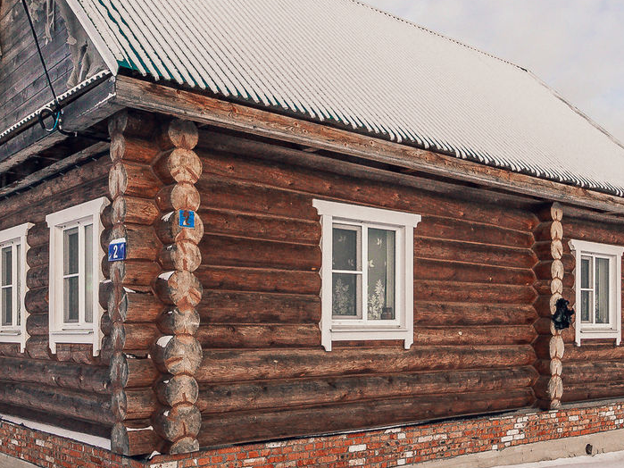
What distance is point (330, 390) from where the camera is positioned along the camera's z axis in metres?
6.98

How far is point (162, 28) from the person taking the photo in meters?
6.50

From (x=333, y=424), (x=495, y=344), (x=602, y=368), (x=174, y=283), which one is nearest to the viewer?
(x=174, y=283)

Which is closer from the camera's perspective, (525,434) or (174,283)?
(174,283)

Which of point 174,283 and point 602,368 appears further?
point 602,368

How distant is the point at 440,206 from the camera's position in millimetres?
8174

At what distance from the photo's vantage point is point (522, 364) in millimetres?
9051

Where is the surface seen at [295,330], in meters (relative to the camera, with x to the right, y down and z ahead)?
(-0.16, 0.95, 6.77)

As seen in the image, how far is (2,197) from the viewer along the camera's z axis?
29.4ft

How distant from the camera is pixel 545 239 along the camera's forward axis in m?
9.21

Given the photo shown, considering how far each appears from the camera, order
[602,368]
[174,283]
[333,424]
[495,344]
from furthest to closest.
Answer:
[602,368], [495,344], [333,424], [174,283]

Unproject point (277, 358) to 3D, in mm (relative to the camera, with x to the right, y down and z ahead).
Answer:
(-325, 1194, 6616)

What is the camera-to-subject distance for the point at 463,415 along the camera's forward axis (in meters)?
8.20

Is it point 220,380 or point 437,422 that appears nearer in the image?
point 220,380

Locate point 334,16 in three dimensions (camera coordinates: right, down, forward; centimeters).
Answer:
(34, -320, 1035)

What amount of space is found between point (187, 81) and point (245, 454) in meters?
3.29

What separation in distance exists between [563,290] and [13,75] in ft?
25.1

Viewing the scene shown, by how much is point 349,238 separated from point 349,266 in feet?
0.98

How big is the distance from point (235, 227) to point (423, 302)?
2.57 meters

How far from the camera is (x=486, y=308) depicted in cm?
860

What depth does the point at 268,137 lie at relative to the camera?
6.45 m

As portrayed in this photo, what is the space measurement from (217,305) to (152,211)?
1.04 metres

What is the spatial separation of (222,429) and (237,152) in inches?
100
